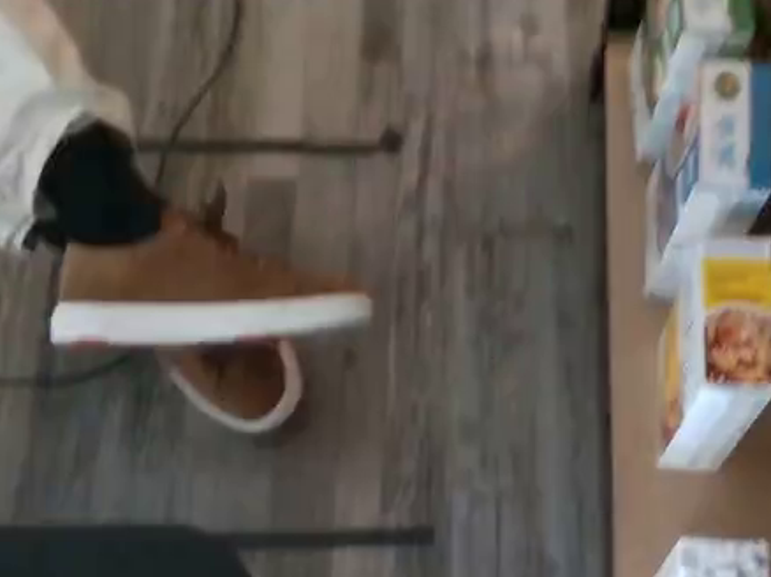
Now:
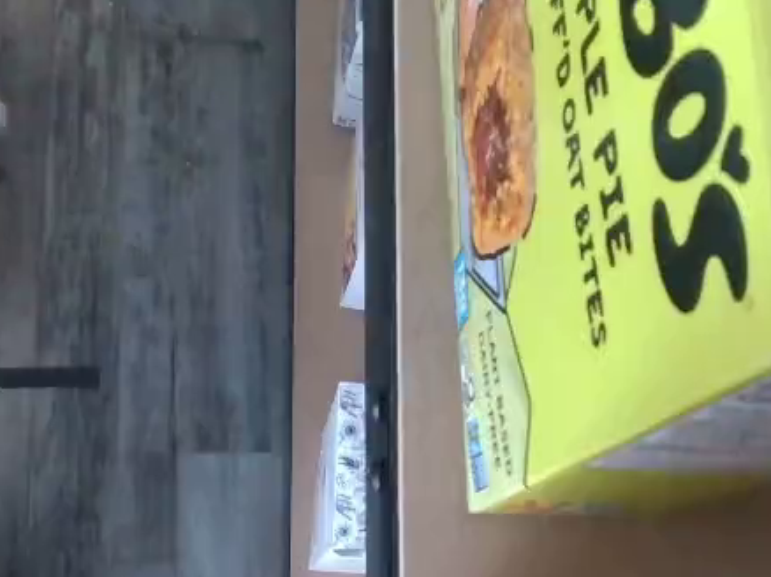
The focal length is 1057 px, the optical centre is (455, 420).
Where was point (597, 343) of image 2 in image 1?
out of view
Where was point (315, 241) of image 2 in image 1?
[632, 407]
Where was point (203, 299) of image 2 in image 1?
[524, 464]
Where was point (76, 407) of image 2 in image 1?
[415, 565]
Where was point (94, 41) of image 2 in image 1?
[428, 238]
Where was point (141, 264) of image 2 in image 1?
[469, 433]
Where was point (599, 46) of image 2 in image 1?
out of view
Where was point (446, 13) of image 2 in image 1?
out of view
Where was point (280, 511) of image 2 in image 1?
out of view
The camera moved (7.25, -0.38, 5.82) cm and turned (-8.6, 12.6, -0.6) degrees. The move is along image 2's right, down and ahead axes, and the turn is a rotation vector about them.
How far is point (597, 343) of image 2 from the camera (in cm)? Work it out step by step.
In image 1: out of view, so can't triangulate
Depth by eye ≈ 18.9 cm
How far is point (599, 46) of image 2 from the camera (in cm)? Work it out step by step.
In image 1: out of view, so can't triangulate
Depth by eye ≈ 18.3 cm
